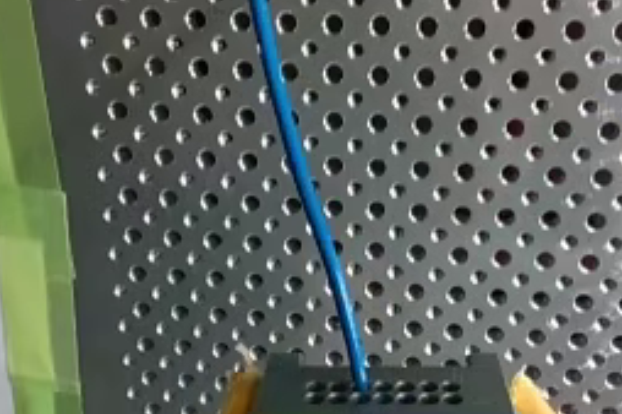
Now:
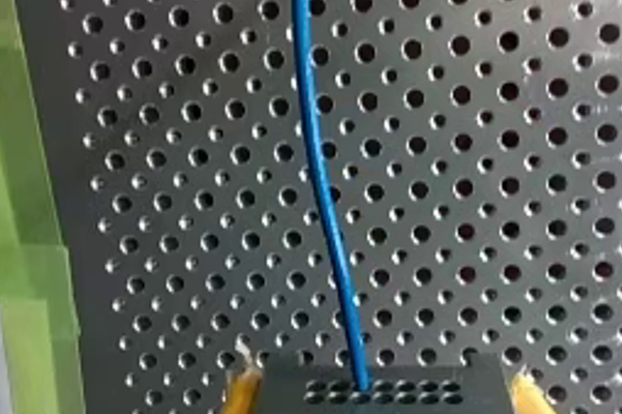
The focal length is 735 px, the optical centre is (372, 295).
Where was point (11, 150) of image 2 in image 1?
[10, 90]
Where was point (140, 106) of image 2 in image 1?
[146, 57]
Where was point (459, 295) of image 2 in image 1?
[452, 273]
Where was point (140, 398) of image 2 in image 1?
[132, 344]
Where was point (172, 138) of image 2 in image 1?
[177, 93]
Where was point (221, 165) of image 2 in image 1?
[225, 125]
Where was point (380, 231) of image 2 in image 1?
[381, 204]
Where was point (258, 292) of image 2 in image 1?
[254, 254]
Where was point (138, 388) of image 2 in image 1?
[130, 334]
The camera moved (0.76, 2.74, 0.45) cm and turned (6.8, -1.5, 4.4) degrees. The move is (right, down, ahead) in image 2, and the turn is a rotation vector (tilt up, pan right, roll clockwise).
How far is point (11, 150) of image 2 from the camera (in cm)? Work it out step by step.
In image 1: (10, 90)
Lens distortion: small
Without the rotation = (10, 90) rotated by (-6.8, 1.5, -4.4) degrees = (31, 210)
Parallax in y = 210 − 150 = 60 px
Pixels from centre = 210 − 295 = -85 px
Depth = (focal length × move down − pixels from centre × move ahead) ÷ parallax = (735 × 2.74 − (-85) × 0.45) ÷ 60 = (2013.9 − (-38.25)) ÷ 60 = 2052.15 ÷ 60 = 34.2 cm
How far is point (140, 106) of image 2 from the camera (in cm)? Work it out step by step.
In image 1: (146, 57)
Lens distortion: small
Without the rotation = (146, 57) rotated by (-6.8, 1.5, -4.4) degrees = (159, 168)
Parallax in y = 168 − 106 = 62 px
Pixels from centre = 168 − 295 = -127 px
Depth = (focal length × move down − pixels from centre × move ahead) ÷ parallax = (735 × 2.74 − (-127) × 0.45) ÷ 62 = (2013.9 − (-57.15)) ÷ 62 = 2071.05 ÷ 62 = 33.4 cm
